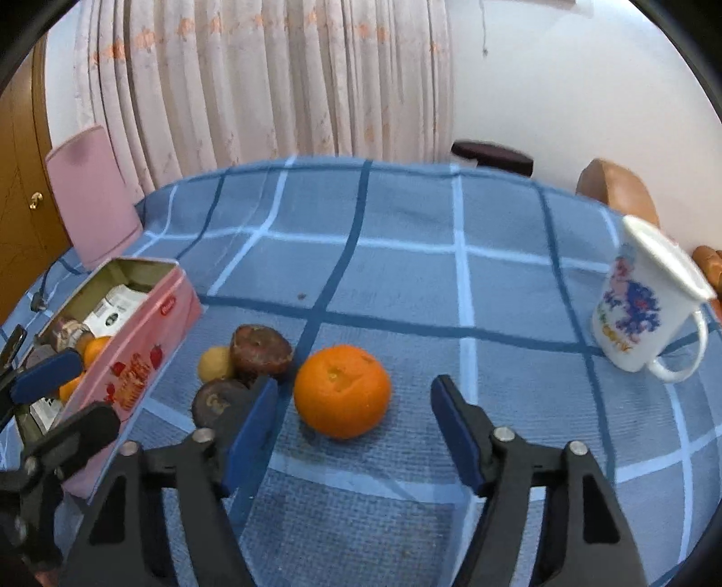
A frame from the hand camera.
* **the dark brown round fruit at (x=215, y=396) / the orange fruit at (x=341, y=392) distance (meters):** 0.066
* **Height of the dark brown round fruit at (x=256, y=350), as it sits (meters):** 0.026
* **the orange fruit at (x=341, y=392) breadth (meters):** 0.044
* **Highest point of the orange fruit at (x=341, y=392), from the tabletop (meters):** 0.034
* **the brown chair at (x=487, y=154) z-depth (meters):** 1.435
